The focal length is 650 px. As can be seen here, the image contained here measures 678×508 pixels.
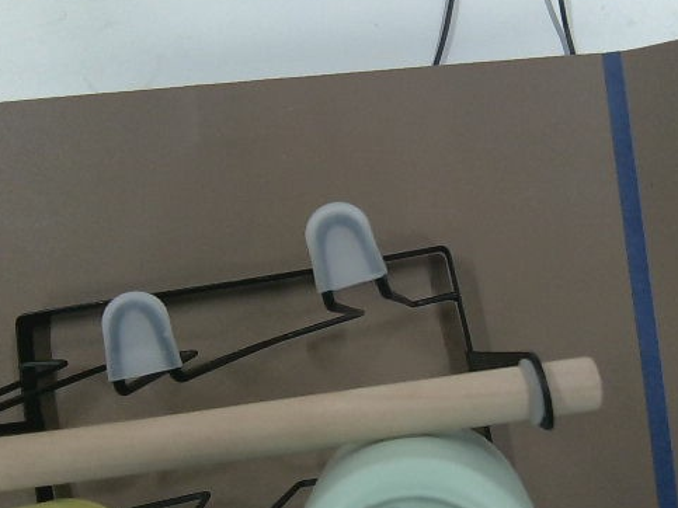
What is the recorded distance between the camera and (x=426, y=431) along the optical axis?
163mm

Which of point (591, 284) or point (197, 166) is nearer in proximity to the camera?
point (591, 284)

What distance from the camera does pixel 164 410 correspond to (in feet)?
1.130

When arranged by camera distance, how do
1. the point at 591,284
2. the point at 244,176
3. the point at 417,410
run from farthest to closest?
the point at 244,176 > the point at 591,284 > the point at 417,410

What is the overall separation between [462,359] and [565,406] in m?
0.180

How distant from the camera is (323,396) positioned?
0.551ft

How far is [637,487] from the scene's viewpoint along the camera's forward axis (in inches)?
12.63

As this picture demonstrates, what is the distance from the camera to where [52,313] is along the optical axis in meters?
0.352

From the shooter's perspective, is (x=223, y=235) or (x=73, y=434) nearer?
(x=73, y=434)

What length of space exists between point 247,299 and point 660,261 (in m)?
0.220

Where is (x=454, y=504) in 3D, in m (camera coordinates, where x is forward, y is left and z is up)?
(0.142, -0.026, -0.056)

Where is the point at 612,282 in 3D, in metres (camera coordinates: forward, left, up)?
(0.338, -0.145, -0.015)

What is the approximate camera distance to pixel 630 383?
32.9 cm

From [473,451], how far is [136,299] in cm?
10.4

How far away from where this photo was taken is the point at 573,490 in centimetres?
32.3

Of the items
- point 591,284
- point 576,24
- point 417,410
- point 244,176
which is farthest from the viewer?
point 576,24

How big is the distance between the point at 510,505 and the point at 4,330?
12.08 inches

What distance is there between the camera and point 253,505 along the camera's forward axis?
33.3 cm

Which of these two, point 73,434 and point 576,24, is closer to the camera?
point 73,434

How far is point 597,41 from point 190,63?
295 millimetres

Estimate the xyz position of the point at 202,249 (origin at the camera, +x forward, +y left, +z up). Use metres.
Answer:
(0.358, 0.074, 0.003)

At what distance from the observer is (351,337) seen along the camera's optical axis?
0.344m

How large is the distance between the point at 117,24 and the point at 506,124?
1.003 ft
